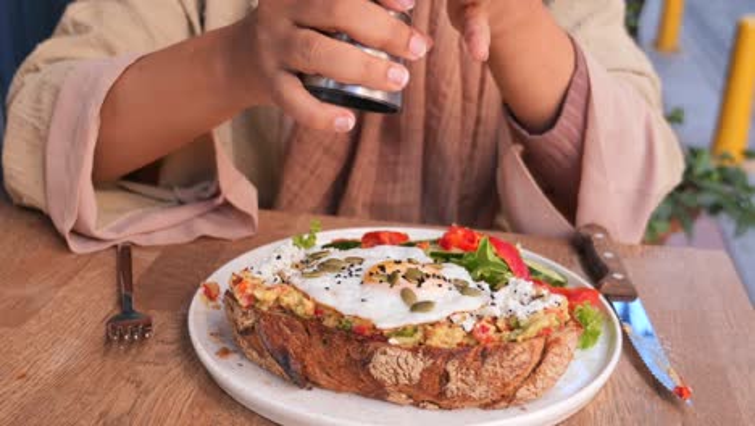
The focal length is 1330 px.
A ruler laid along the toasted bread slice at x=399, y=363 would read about 191 millimeters.
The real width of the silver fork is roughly 25 millimeters.
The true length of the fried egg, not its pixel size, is 138 millimeters.
